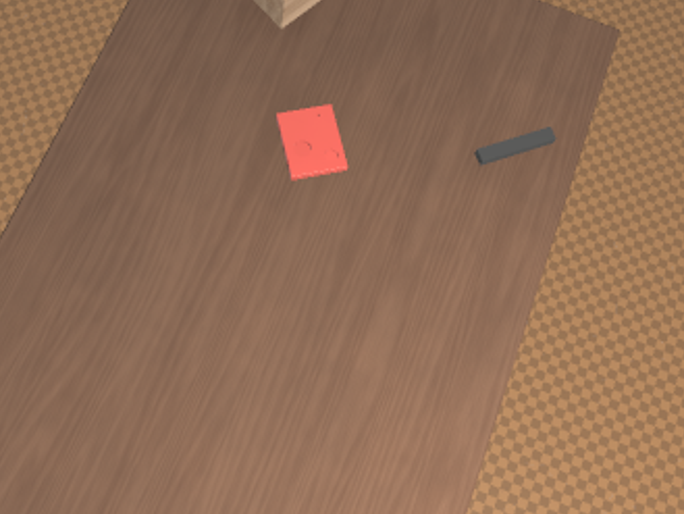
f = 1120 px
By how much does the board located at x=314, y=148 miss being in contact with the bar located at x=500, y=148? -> 134 millimetres
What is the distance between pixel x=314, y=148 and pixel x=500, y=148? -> 189 millimetres
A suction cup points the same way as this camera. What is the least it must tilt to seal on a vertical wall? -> 70 degrees
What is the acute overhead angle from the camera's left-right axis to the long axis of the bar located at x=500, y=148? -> 20 degrees
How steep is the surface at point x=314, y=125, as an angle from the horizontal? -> 0 degrees
